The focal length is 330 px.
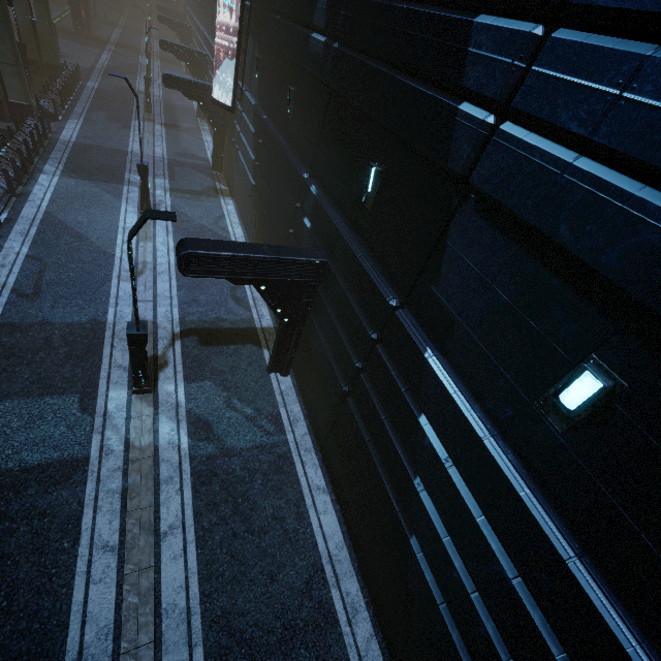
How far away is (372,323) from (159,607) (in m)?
7.27

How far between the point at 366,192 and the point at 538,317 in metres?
4.63

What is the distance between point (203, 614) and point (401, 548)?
432 centimetres

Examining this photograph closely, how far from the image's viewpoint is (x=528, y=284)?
165 inches

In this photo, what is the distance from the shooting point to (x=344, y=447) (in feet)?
28.7

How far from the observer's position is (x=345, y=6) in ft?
25.2

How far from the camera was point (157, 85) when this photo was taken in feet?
113

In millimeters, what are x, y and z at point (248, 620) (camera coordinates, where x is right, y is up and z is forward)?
(-1725, -6085, 6941)

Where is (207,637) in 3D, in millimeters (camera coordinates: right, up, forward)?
(-2457, -6116, 6578)

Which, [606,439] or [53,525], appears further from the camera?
[53,525]

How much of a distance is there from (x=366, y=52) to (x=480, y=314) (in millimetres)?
6499

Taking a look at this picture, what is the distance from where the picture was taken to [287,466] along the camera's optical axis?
955 cm

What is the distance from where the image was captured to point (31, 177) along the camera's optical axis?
16031 mm

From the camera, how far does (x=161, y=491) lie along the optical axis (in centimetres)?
819

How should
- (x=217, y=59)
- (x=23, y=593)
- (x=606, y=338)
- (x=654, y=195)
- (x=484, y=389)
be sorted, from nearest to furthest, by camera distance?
(x=654, y=195) < (x=606, y=338) < (x=484, y=389) < (x=23, y=593) < (x=217, y=59)

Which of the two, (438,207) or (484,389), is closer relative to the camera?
(484,389)

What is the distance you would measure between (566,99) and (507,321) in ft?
8.29

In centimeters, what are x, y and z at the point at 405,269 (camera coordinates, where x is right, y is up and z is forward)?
(143, 117, 630)

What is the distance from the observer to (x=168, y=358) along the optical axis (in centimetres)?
1096

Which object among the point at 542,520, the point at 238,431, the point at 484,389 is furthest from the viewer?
the point at 238,431

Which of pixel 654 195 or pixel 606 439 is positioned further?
pixel 606 439

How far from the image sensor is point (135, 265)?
13750mm

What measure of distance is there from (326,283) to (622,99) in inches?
256
